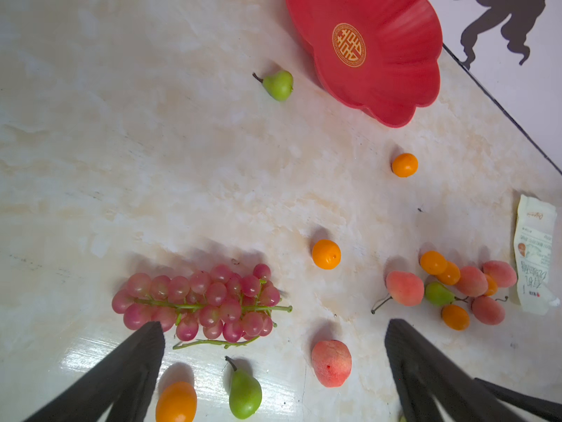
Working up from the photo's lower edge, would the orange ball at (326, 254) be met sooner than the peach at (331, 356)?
no
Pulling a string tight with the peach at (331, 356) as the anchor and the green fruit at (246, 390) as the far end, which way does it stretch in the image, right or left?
left
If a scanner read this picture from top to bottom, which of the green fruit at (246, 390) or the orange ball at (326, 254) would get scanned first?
the orange ball
